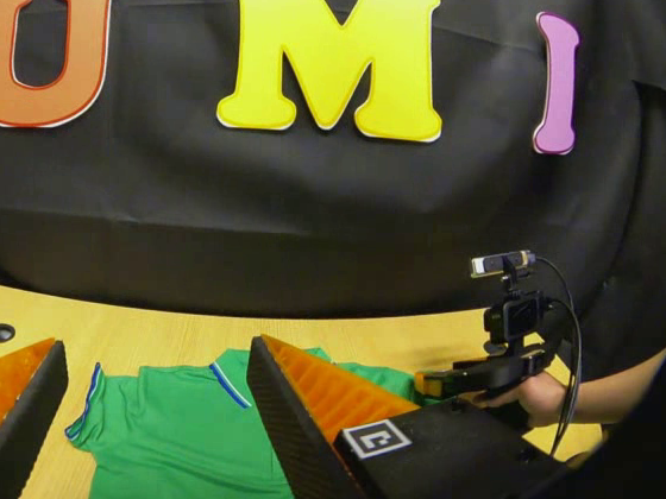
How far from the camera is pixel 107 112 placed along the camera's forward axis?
1.376 feet

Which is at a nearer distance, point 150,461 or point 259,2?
point 150,461

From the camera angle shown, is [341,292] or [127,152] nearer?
[127,152]

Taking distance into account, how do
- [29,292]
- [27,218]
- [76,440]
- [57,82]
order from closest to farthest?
[76,440] → [57,82] → [27,218] → [29,292]

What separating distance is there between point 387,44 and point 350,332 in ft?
1.620

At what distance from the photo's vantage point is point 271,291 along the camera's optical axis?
1.966 feet

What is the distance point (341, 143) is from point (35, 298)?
561 millimetres

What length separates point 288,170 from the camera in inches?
20.16

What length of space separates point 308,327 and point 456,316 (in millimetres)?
295

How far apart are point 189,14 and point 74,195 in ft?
1.142

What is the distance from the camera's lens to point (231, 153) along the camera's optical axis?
484 millimetres

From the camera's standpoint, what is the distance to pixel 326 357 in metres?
0.536

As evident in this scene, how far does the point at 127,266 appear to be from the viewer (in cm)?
51.7

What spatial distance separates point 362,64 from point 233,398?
518 millimetres

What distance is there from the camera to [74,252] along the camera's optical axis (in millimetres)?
483

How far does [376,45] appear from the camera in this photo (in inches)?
18.53

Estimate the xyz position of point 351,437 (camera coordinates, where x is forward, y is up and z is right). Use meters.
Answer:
(0.086, -0.053, 0.010)

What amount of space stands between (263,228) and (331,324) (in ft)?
0.735

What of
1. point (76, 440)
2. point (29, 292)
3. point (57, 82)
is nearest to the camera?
point (76, 440)

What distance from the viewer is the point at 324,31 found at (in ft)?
1.463

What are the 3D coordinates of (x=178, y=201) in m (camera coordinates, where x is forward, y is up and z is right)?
(0.492, 0.075, -0.213)

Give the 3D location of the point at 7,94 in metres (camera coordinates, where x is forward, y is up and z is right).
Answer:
(0.356, 0.258, -0.455)
